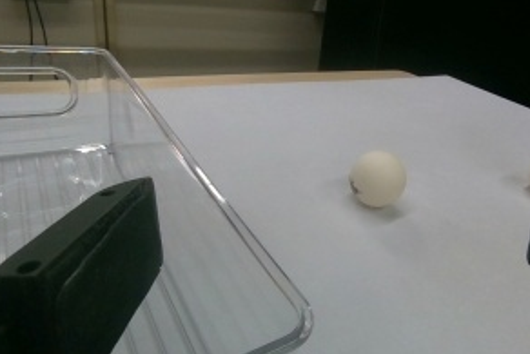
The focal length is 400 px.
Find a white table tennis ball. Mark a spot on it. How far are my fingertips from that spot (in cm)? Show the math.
Where the fingertips would meet: pixel (338, 193), depth ≈ 11.4 cm
White table tennis ball: pixel (378, 171), depth ≈ 26.5 cm
Ahead = object depth − fingertip depth = 26.5 − 11.4 = 15.1 cm
Right of the fingertips ≈ 4.0 cm
Down from the fingertips ≈ -0.5 cm
Distance = √(ahead² + right² + down²) = √(15.1² + 4.0² + (-0.5)²) = 15.6 cm
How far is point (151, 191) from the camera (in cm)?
8.1
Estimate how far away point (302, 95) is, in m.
0.481
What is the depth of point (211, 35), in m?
1.568
